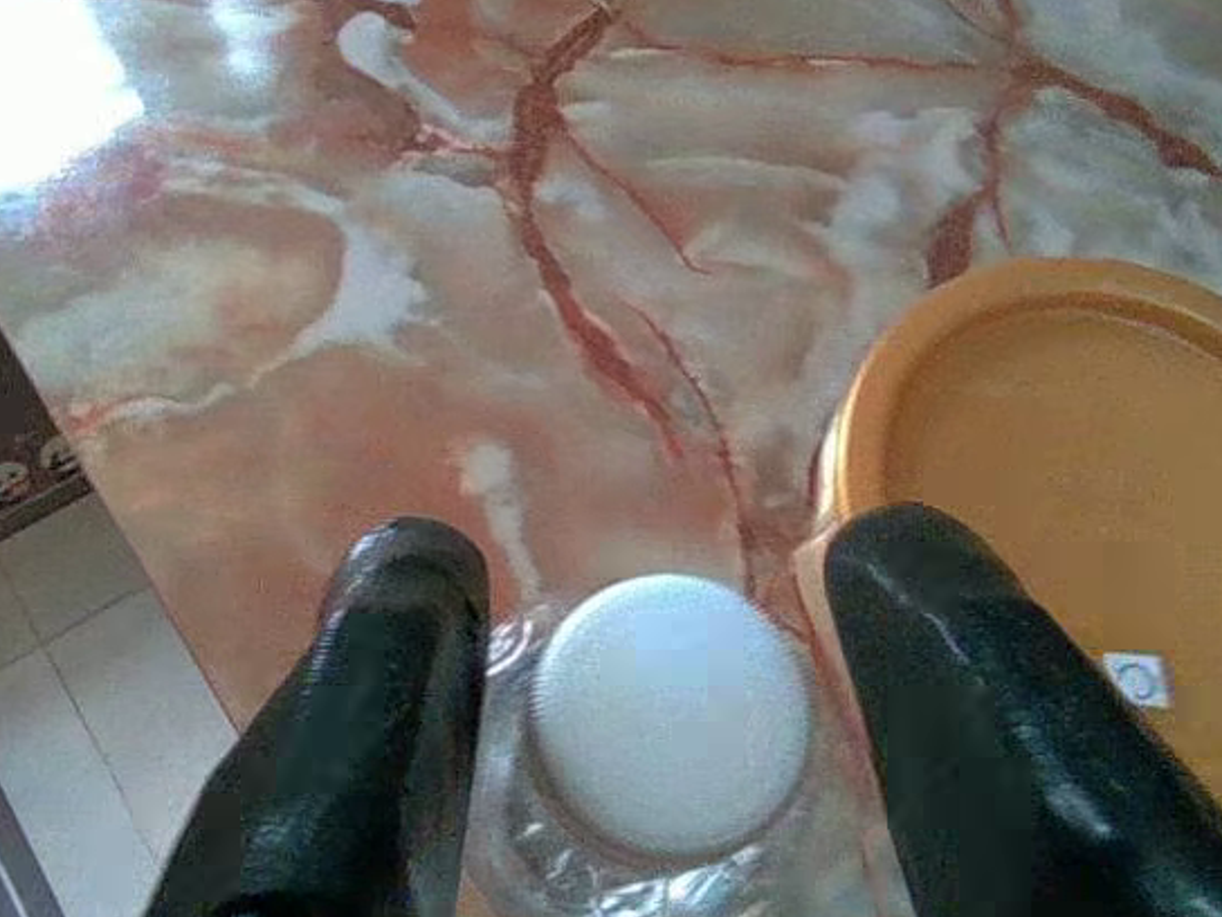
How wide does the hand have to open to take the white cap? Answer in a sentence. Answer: In reality, the white cap is 0.027 metres wide.
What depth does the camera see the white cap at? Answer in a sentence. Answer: The distance from the camera to the white cap is 0.088 metres.
